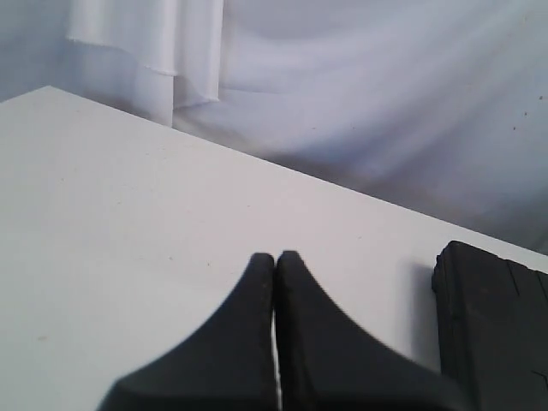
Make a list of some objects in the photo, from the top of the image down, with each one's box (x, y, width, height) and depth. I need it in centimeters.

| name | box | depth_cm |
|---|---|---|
| white curtain | [61, 0, 162, 126] | 77.3 |
| white curtain | [174, 0, 374, 253] | 74.8 |
| black plastic case | [432, 241, 116, 170] | 43.8 |

